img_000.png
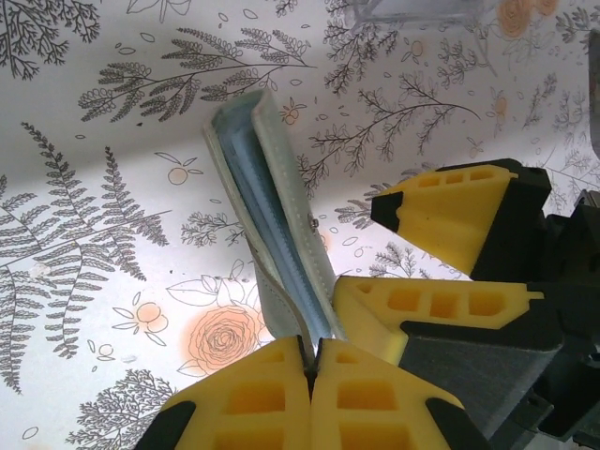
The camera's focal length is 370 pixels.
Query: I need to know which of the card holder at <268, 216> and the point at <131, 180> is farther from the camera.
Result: the point at <131, 180>
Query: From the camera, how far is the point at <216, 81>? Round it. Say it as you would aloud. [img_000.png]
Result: seventeen centimetres
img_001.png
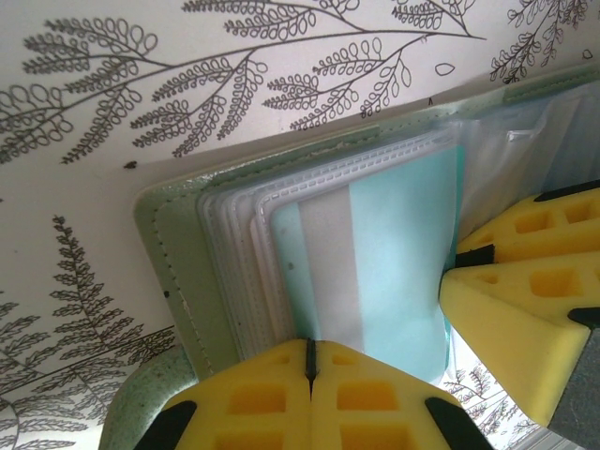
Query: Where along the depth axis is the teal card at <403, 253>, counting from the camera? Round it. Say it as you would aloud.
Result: ten centimetres
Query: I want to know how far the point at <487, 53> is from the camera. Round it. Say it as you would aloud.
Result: ten centimetres
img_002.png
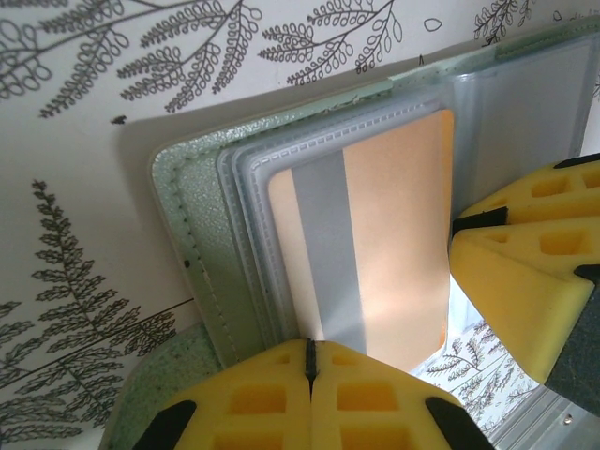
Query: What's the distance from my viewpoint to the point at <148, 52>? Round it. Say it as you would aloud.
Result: six centimetres
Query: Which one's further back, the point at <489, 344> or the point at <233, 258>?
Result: the point at <489, 344>
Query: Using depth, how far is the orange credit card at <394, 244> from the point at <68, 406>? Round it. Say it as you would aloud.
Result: eight centimetres
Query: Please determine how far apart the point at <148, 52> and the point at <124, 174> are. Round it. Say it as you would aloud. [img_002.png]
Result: two centimetres
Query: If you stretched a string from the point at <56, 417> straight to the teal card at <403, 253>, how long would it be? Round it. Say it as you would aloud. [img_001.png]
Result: nine centimetres
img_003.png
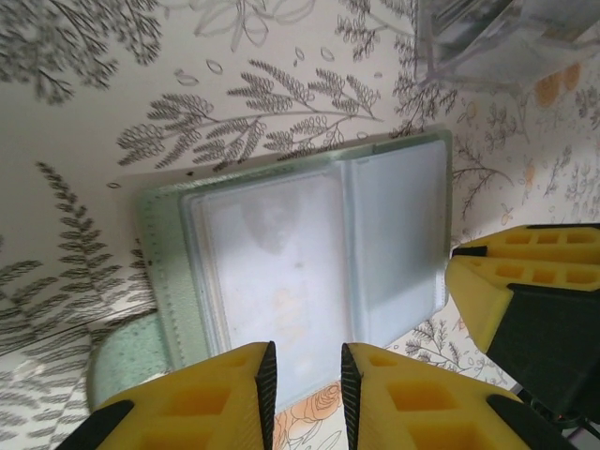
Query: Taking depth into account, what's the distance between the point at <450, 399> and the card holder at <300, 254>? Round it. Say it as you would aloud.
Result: nine centimetres
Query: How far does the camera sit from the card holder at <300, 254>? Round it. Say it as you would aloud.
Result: fifteen centimetres
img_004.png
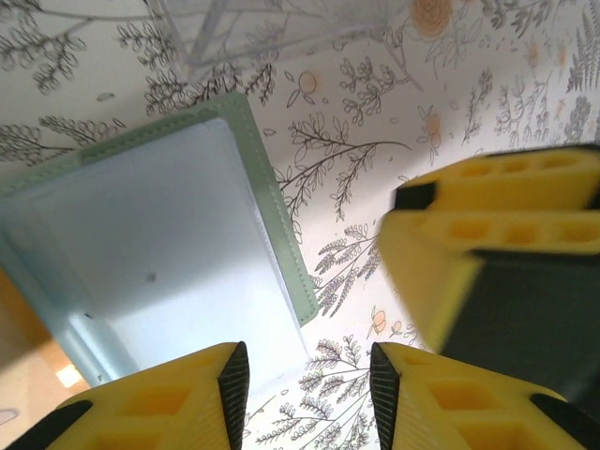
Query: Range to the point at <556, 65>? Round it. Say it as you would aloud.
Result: thirty centimetres
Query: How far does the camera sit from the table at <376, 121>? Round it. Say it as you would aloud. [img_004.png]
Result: eighteen centimetres
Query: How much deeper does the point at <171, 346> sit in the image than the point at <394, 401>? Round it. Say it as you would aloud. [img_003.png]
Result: six centimetres
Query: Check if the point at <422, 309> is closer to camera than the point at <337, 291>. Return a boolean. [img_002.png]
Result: false
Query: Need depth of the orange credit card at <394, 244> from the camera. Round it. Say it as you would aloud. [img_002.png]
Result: ten centimetres
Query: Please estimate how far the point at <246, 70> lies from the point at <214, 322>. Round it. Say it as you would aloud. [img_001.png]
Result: six centimetres
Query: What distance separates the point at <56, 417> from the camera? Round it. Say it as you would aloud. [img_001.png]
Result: eight centimetres
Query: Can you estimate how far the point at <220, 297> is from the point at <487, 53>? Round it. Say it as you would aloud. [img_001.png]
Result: nine centimetres
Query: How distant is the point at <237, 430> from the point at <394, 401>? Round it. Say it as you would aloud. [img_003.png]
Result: three centimetres
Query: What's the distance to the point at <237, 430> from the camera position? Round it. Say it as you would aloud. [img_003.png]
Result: six centimetres
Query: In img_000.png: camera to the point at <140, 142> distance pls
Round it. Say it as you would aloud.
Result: sixteen centimetres
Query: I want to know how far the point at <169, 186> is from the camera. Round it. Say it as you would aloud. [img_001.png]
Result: seven centimetres
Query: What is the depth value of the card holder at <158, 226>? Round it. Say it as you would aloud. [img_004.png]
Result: twelve centimetres
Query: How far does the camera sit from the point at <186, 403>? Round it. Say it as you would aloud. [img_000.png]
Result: six centimetres
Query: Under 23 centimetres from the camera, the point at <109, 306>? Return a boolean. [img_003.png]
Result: true
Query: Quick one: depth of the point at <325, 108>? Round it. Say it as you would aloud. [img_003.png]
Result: fifteen centimetres
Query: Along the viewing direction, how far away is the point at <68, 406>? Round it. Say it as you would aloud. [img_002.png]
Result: seven centimetres
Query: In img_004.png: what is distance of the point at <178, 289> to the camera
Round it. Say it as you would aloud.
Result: thirteen centimetres
